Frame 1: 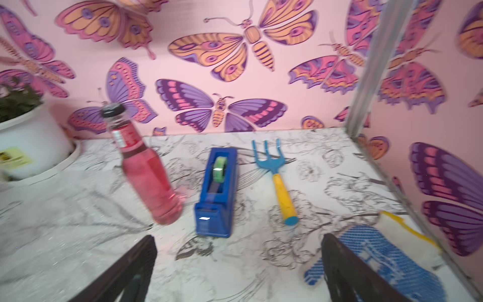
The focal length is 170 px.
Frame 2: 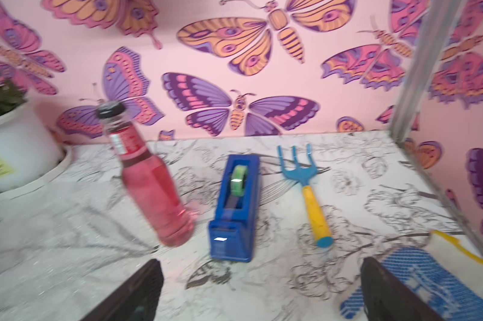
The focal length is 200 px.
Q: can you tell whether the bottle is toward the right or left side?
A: Left.
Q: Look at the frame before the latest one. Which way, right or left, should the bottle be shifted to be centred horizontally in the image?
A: Right.
